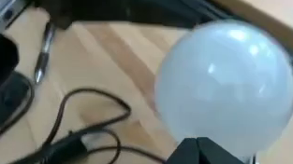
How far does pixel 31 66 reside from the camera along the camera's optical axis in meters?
0.383

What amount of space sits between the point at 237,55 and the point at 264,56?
0.012 metres

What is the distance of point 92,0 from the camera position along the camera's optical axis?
16.1cm

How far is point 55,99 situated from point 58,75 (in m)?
0.042

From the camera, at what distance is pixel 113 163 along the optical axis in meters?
0.259

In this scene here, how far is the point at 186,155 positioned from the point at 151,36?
32.8 cm

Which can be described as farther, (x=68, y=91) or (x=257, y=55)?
(x=68, y=91)

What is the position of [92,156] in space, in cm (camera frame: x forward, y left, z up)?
(26.8, 4.7, -6.5)

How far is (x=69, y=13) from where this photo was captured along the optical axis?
17.2 cm

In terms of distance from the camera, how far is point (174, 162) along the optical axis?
82 mm

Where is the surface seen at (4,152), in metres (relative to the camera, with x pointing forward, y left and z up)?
(0.285, 0.128, -0.064)

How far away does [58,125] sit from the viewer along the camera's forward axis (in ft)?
0.985

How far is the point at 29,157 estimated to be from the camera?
0.274 meters

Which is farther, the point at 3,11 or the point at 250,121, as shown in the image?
the point at 3,11

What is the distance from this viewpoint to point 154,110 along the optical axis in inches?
11.87

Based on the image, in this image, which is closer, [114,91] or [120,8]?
[120,8]

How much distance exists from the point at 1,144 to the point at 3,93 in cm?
6.4
